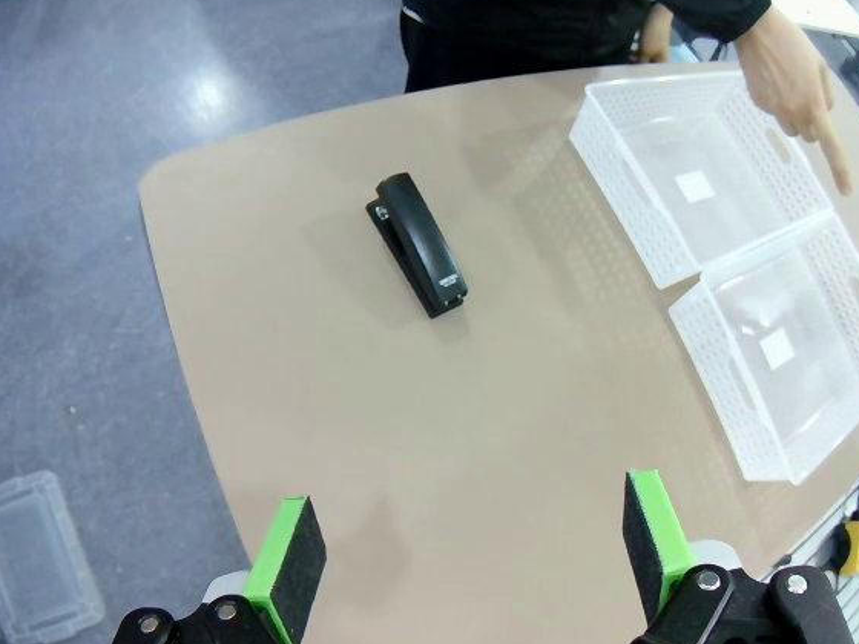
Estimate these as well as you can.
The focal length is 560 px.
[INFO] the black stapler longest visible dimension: 0.119 m
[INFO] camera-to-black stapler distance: 0.434 m
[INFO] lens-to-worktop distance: 0.435 m
